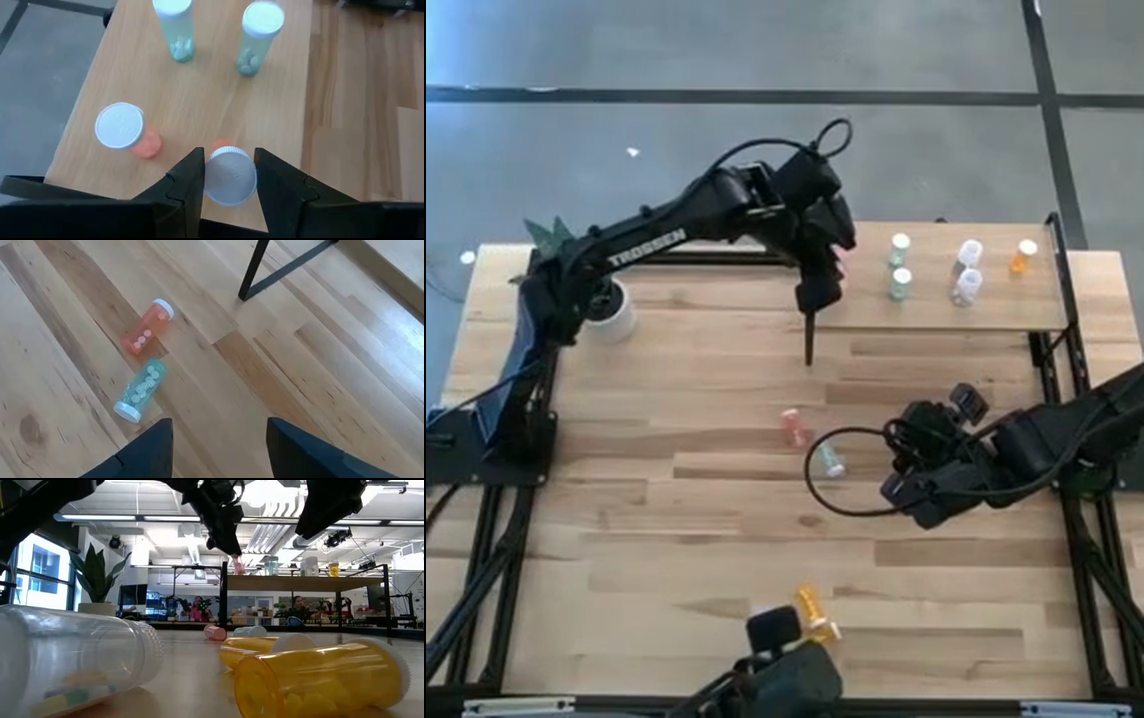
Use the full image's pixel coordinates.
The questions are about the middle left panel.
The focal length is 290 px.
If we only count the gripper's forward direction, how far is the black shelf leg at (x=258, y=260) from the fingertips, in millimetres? In the gripper's forward direction, the gap from the tips to the black shelf leg at (x=258, y=260) measures 223 millimetres.
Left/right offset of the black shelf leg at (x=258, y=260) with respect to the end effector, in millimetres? The side offset from the fingertips to the black shelf leg at (x=258, y=260) works out to 51 millimetres to the right.
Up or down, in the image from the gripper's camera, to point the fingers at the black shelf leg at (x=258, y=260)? In this camera frame, the fingers aim at the black shelf leg at (x=258, y=260) once they move up.
